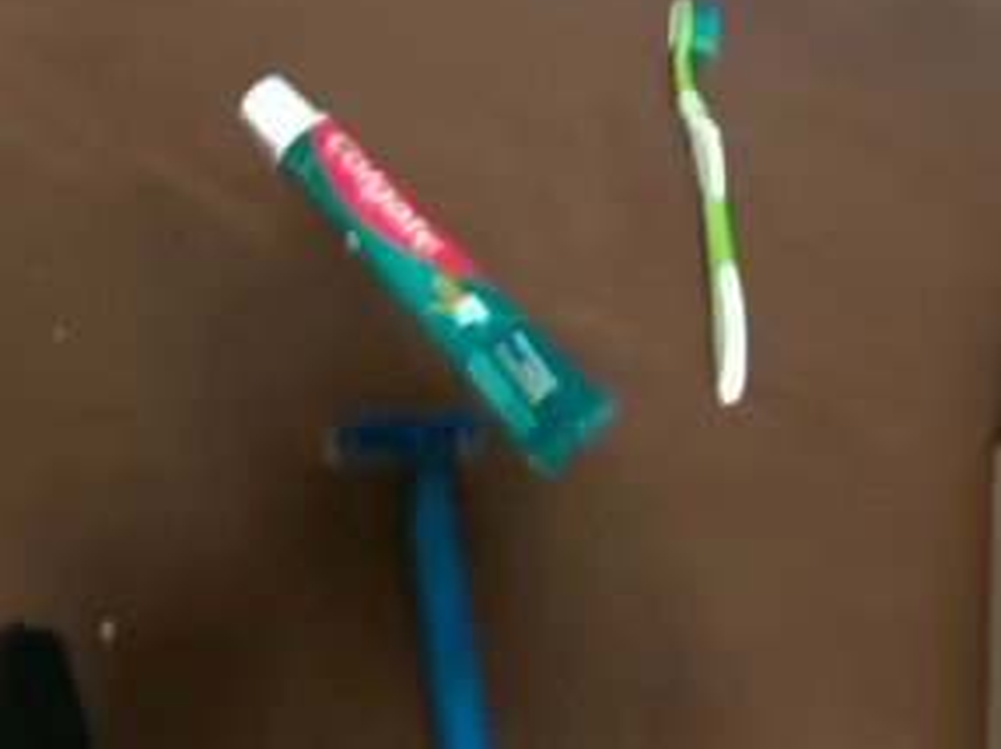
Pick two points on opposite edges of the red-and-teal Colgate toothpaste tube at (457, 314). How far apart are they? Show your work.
Actual span ≈ 14.7 cm
Endpoints: (248, 95), (581, 445)
Span in pixels = √((581 − 248)² + (445 − 95)²) = 483 px
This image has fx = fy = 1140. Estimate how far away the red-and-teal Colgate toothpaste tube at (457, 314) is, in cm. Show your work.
Distance = focal length × actual span / span in pixels = 1140 × 14.7 / 483 = 34.7 cm
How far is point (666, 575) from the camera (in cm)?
32.3
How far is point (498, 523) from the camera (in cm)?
31.5
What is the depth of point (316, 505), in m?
0.300
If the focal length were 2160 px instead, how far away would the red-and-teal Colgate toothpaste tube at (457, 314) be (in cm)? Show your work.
Distance = focal length × actual span / span in pixels = 2160 × 14.7 / 483 = 65.7 cm
